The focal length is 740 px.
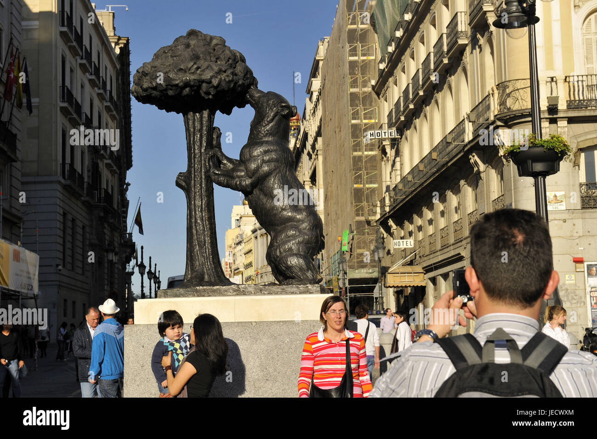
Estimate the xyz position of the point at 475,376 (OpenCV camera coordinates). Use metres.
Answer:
(0.44, 0.39, 1.84)

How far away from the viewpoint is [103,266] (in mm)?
49562

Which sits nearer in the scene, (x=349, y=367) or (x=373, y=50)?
(x=349, y=367)

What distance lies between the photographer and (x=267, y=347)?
6.88 meters

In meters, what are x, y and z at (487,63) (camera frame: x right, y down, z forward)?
(7.15, -5.92, 27.92)

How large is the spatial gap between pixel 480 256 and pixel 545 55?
25.5 metres

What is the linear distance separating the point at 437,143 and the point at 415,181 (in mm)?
3687

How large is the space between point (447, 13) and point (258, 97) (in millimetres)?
27619

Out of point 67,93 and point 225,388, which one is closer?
point 225,388

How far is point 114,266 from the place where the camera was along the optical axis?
186 feet

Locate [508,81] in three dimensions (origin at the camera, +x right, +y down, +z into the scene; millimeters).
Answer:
(7254, -4767, 25469)

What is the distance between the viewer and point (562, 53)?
25672 millimetres

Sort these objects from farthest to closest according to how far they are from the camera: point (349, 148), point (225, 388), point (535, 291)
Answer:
point (349, 148) → point (225, 388) → point (535, 291)

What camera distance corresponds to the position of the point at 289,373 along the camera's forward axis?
6863 millimetres

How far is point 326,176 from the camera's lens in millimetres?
63094

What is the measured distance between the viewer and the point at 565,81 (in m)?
25.0

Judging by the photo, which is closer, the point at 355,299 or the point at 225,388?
the point at 225,388

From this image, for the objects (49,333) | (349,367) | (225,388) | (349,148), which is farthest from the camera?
(349,148)

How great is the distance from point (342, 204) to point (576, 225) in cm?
2822

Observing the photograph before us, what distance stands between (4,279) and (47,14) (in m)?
19.8

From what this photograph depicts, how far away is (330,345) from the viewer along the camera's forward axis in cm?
529

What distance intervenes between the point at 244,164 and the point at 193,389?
3.36 m

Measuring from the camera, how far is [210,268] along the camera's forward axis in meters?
7.74
